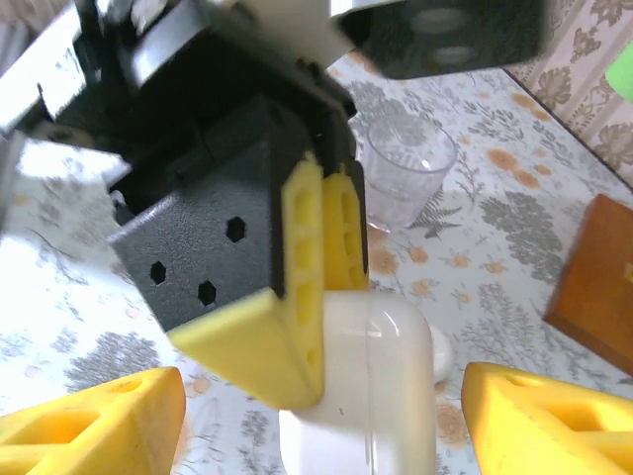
Input: Could you work out the full three-part move from my fingertips to the white charging case near <370, 426>?
Output: Right by 0.011 meters, down by 0.011 meters, back by 0.003 meters.
